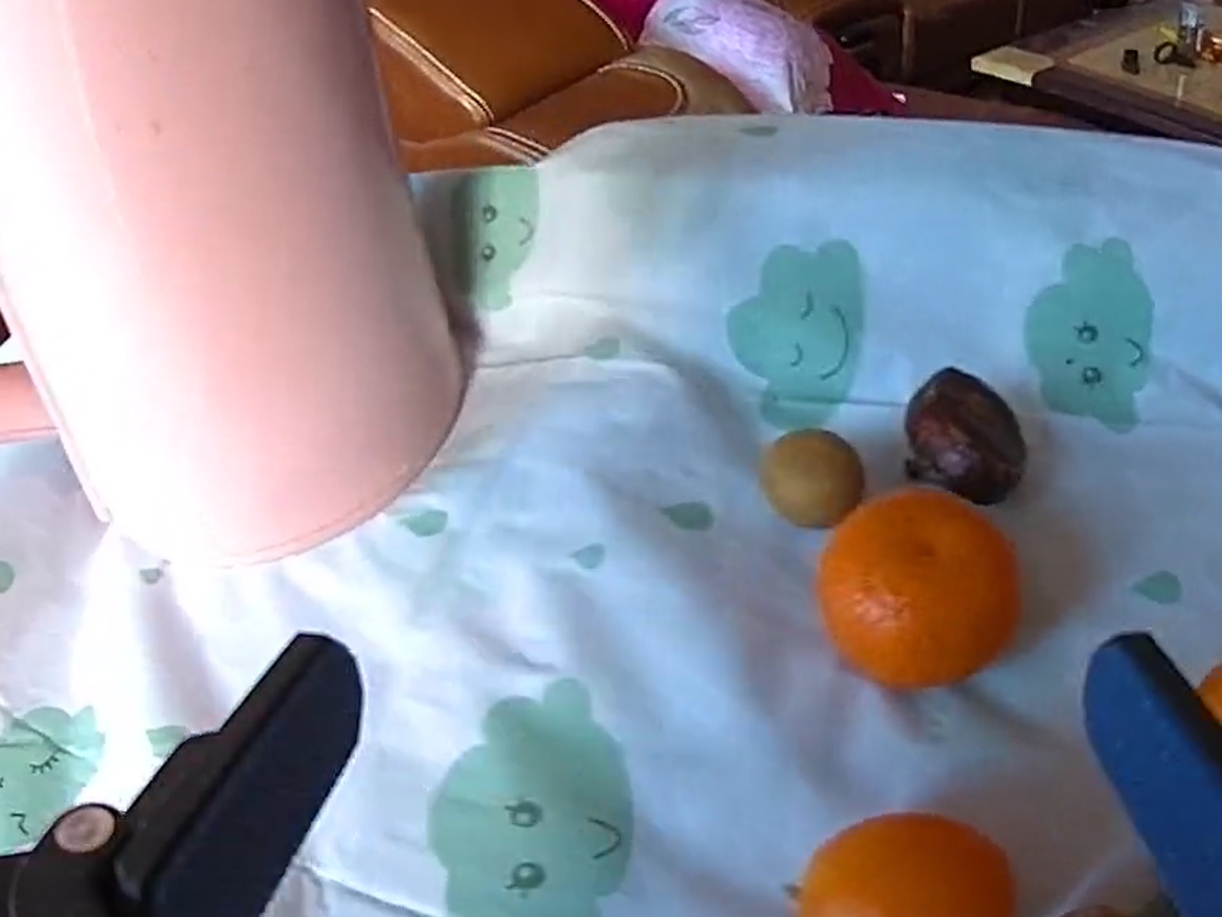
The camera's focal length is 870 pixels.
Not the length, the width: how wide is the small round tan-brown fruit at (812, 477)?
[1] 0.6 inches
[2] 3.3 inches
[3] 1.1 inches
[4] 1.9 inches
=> [3]
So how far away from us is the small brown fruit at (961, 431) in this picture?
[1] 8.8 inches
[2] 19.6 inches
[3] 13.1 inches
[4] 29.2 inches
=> [1]
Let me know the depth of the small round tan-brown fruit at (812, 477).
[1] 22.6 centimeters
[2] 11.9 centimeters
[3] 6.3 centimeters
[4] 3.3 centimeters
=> [1]
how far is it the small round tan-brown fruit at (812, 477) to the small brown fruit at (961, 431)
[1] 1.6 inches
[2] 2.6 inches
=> [1]
